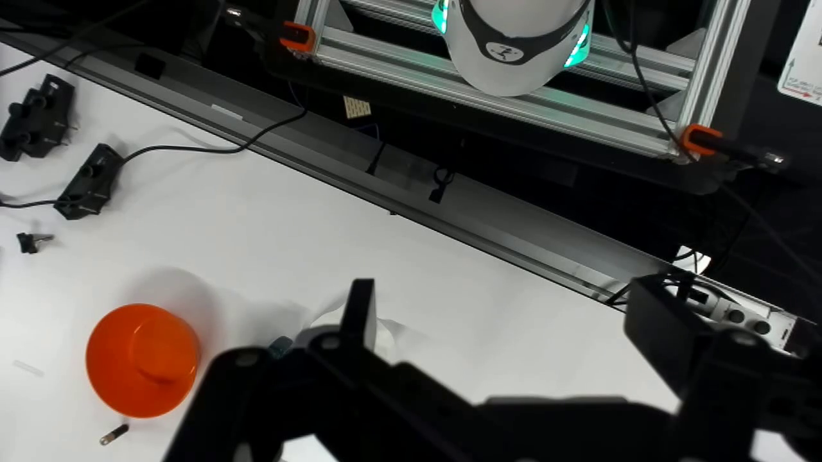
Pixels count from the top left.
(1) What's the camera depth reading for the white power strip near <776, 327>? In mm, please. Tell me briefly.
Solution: Maybe 754 mm.
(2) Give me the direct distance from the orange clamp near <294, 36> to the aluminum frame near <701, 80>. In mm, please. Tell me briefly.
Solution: Best guess: 419 mm.
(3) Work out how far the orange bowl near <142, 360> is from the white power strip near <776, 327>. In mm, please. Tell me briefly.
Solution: I get 1032 mm.
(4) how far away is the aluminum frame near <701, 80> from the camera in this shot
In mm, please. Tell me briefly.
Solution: About 458 mm from the camera.
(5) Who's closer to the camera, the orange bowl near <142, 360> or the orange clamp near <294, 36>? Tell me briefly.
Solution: The orange clamp is nearer.
